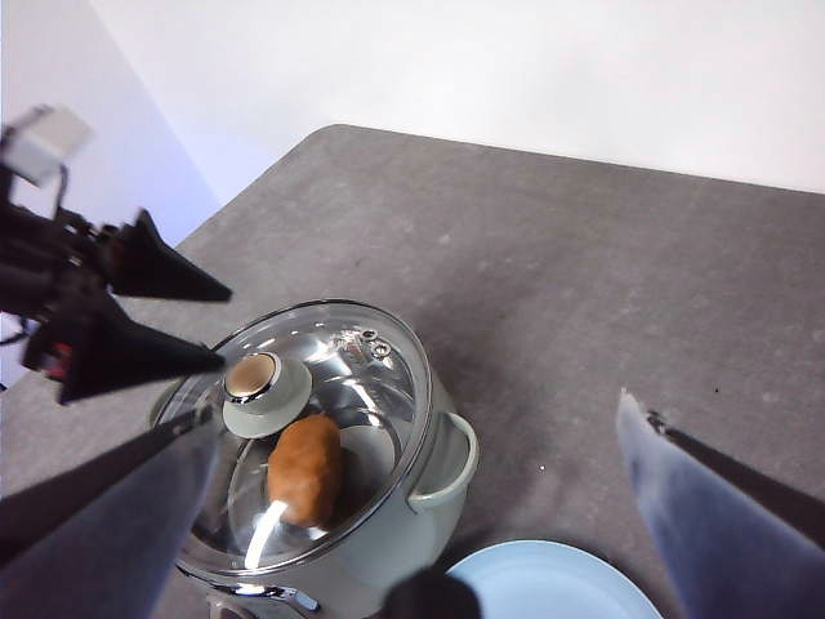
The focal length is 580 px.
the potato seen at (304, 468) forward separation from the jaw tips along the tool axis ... 0.264 meters
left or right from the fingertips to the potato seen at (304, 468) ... left
